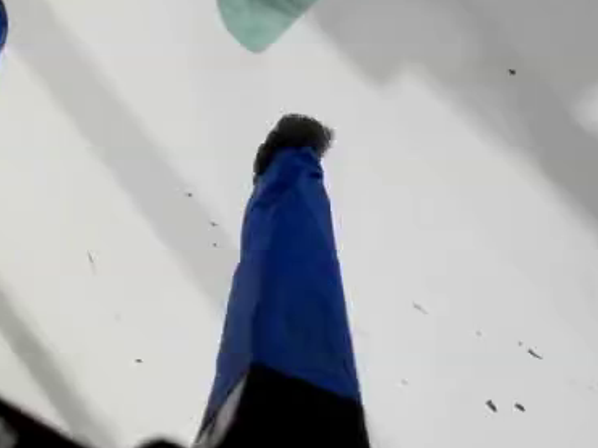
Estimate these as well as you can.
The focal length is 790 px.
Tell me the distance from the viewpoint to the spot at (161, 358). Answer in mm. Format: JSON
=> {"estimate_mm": 332}
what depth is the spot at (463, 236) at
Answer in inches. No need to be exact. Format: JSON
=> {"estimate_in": 9}
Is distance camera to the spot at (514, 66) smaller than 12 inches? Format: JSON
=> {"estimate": true}
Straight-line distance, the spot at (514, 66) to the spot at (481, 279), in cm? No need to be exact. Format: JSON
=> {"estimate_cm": 6}
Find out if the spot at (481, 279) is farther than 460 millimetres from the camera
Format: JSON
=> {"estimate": false}
